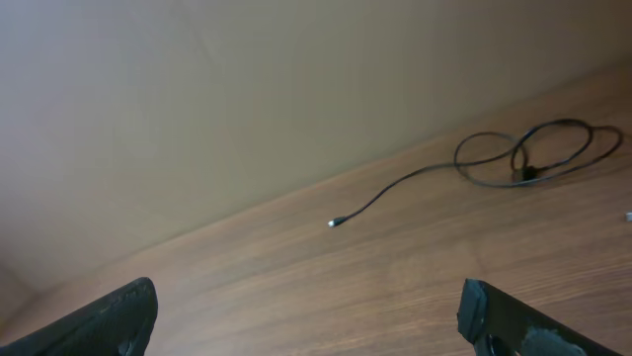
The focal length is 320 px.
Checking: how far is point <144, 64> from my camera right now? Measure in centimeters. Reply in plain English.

From the lens, point <144, 64> is about 58.1 cm away.

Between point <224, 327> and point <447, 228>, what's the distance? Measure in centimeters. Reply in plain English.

A string stretched from point <224, 327> to point <447, 228> would measure 31.5 cm.

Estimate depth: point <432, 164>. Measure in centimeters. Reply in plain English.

In this image, the depth of point <432, 164> is roughly 52.2 cm.

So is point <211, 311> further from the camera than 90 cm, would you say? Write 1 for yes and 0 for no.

0

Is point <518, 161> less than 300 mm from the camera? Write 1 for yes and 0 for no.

0

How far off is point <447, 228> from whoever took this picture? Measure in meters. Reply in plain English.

Point <447, 228> has a depth from the camera of 0.389 m.

